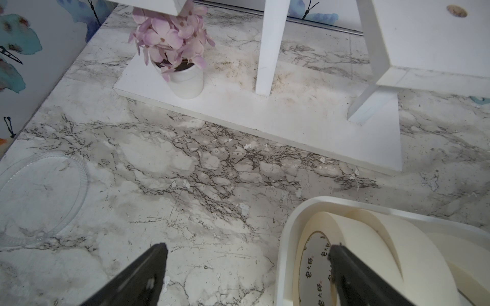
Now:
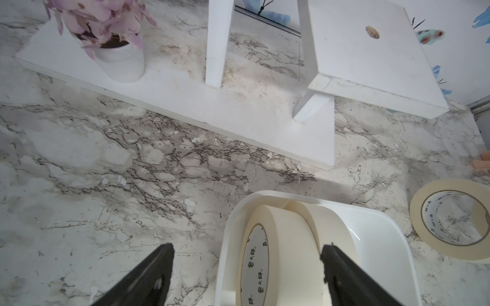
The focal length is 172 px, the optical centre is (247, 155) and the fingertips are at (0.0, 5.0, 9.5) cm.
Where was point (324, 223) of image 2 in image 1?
[403, 236]
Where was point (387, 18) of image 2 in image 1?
out of view
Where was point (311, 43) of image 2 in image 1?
[378, 36]
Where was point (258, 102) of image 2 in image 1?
[308, 105]
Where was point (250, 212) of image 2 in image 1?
[307, 218]
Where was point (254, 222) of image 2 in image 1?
[312, 229]
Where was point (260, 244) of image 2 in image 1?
[319, 254]
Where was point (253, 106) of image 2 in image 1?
[302, 110]
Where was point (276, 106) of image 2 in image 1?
[327, 108]
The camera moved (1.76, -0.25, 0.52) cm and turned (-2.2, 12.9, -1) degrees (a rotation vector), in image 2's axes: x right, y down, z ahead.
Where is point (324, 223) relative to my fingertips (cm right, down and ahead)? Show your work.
In image 1: (403, 236)
Lens distortion: small
With the camera's turn undone = (403, 236) rotated by (2.2, -12.9, 1) degrees = (341, 219)
Disparity in x = 341 - 324 = 17 px
Pixels from centre = 341 - 247 = 94 px
Depth = (focal length · move right - pixels from centre · move ahead) / disparity = (172 · 1.76 - 94 · 0.52) / 17 = (302.72 - 48.88) / 17 = 253.84 / 17 = 14.9 cm
Right of the camera ≈ 6.7 cm
Down from the camera ≈ 5.5 cm
From the fingertips = (right, down, depth) - fingertips = (6.7, 5.5, 14.9) - (0.0, 5.0, 9.5) = (6.7, 0.5, 5.4) cm
Is that point where the fingertips would close? no
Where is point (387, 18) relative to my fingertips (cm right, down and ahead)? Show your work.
In image 1: out of view, so can't triangulate
Depth by eye ≈ 19.4 cm
Right of the camera ≈ 15.8 cm
Down from the camera ≈ -14.5 cm
From the fingertips = (right, down, depth) - fingertips = (15.8, -14.5, 19.4) - (0.0, 5.0, 9.5) = (15.8, -19.5, 9.9) cm
Is that point where the fingertips would close? no
